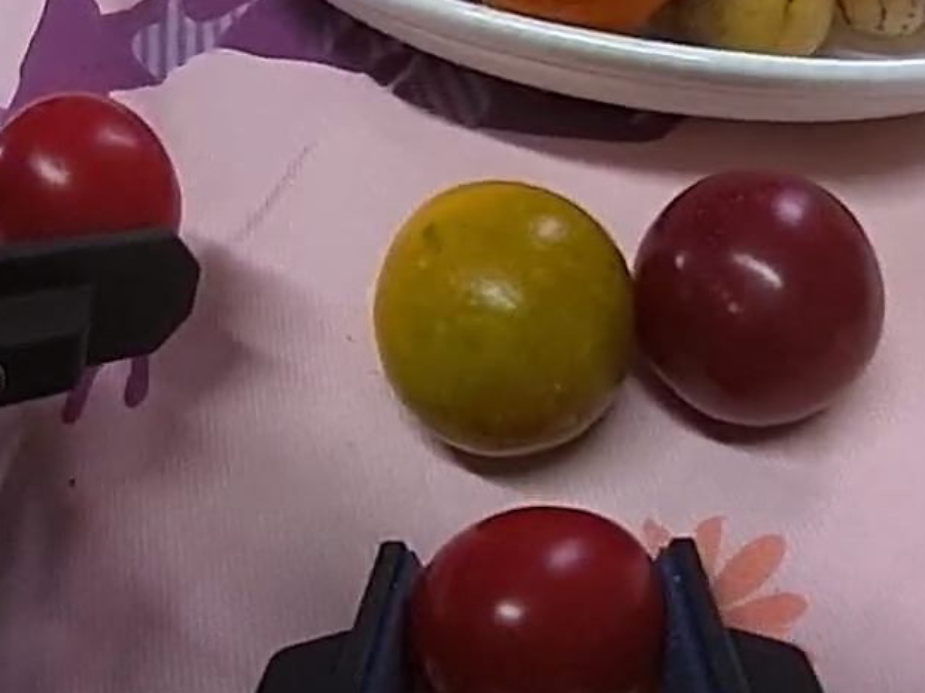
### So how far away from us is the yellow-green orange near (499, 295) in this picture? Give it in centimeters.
12.0 centimeters

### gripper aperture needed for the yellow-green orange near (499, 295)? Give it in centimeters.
3.6 centimeters

